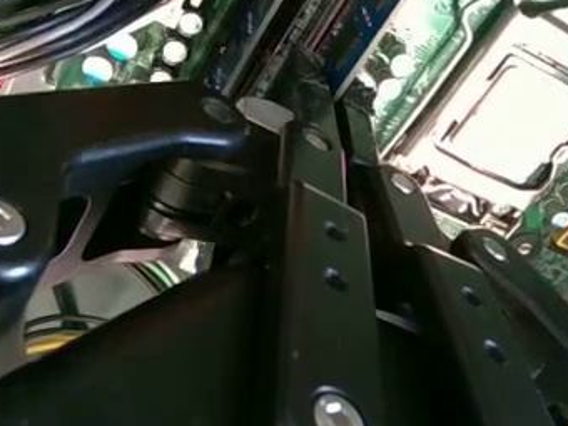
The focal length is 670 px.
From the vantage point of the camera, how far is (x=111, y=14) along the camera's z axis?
119 mm

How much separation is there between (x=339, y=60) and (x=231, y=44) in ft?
0.090

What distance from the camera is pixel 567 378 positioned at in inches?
4.07

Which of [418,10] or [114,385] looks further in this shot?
[418,10]

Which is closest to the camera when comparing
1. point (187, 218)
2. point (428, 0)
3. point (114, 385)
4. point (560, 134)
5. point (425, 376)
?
point (114, 385)

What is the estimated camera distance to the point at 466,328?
0.285 ft

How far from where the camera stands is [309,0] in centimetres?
16.1

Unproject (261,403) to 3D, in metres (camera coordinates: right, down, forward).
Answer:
(-0.002, 0.019, 0.067)

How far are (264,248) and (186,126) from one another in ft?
0.079

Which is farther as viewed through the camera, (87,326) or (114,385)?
(87,326)

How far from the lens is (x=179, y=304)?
7.9 cm

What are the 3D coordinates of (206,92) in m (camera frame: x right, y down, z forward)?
(-0.014, -0.022, 0.117)

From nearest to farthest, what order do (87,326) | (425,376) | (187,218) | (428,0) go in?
1. (425,376)
2. (187,218)
3. (428,0)
4. (87,326)

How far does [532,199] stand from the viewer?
0.203m

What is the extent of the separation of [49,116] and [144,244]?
0.091 ft

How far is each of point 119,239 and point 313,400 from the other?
51mm

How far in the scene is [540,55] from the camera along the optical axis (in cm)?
17.4

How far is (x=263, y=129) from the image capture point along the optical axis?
0.412 ft

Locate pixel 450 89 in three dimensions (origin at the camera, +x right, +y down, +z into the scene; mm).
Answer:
(45, -34, 179)

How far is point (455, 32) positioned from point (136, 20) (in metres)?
0.088

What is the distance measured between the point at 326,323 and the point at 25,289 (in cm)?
3.3

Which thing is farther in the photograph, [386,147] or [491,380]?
[386,147]

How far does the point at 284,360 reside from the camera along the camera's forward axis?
0.227 ft
